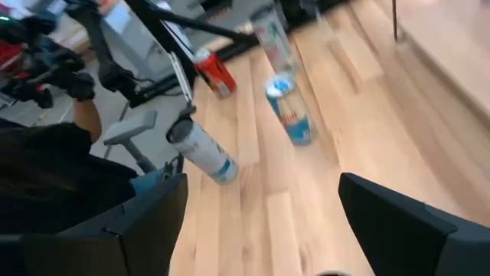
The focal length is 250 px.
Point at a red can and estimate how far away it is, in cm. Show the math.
Position in the image: (208, 64)
Edge pixels: (199, 50), (230, 93)
Size in the image = sqrt((230 - 199)^2 + (93 - 50)^2) = 53 px
Actual size ≈ 12.8 cm
Distance from the camera = focal length * actual size / size in the image = 250 * 12.8 / 53 = 60.4 cm
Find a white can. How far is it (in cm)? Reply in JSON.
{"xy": [264, 18], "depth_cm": 49.5}
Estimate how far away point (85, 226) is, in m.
0.06
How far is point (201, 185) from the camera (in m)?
0.51
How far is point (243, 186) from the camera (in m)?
0.46
